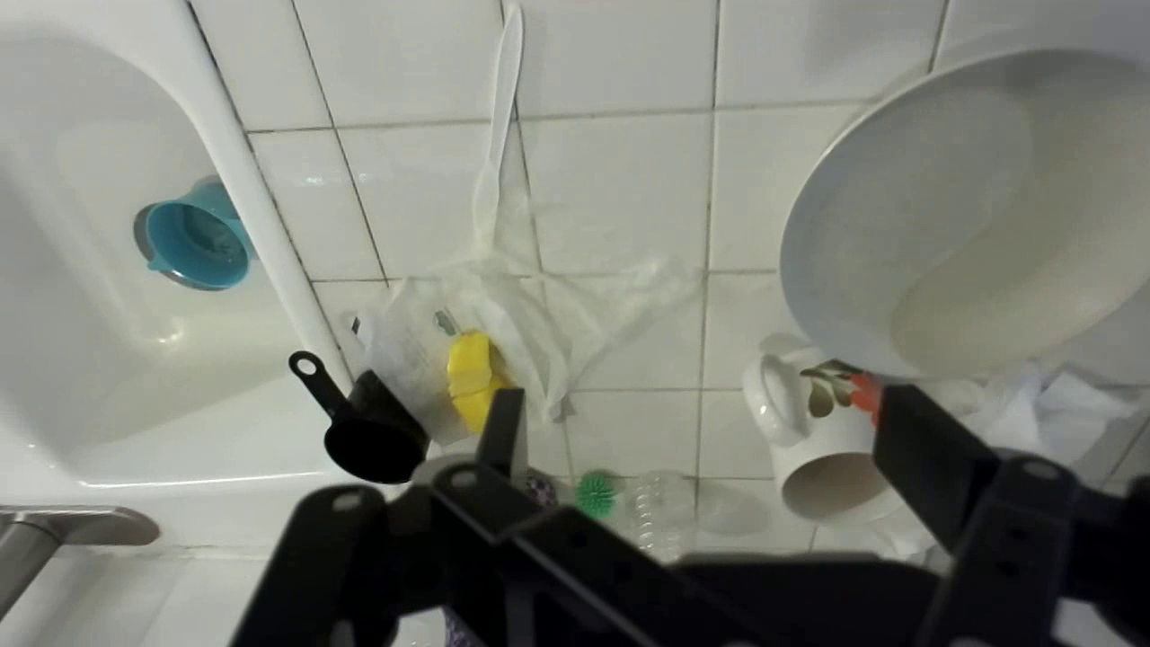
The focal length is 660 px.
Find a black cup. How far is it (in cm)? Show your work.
Position in the image: (373, 438)
Opposite edges: (324, 440), (385, 386)
Apparent span = √((385 - 324)² + (440 - 386)²) = 81 px
Actual span ≈ 6.3 cm
Depth = focal length · actual span / apparent span = 660 · 6.3 / 81 = 51.3 cm
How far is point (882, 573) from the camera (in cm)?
9.3
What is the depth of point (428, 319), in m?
0.469
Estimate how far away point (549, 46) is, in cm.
35.2
